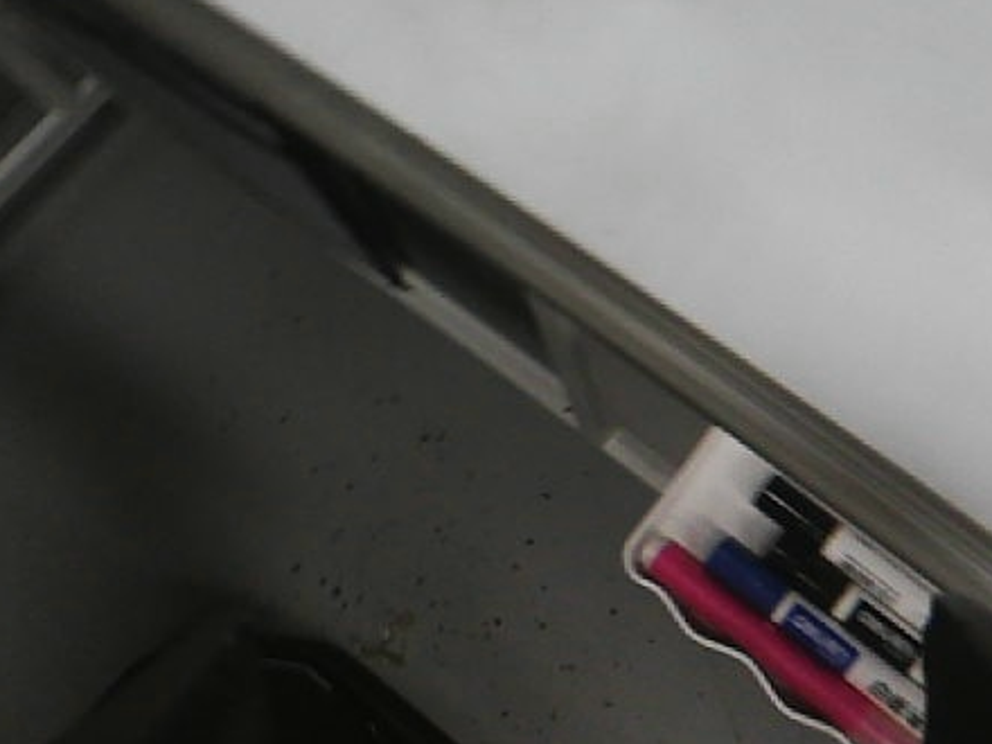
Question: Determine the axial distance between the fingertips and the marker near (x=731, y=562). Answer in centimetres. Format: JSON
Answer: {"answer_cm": 27.0}

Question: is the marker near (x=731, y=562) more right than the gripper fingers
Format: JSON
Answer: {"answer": true}

